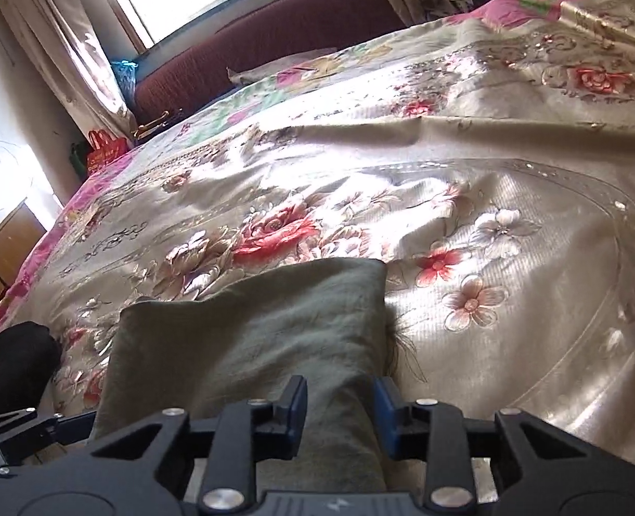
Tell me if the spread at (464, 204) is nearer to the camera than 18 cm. No
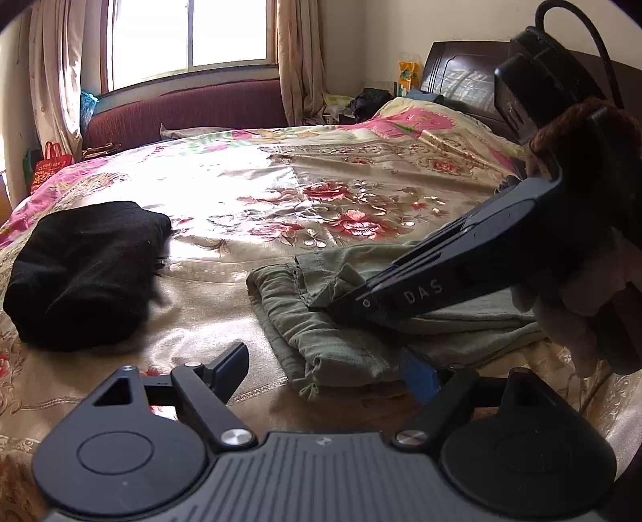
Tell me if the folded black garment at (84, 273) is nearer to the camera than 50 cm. Yes
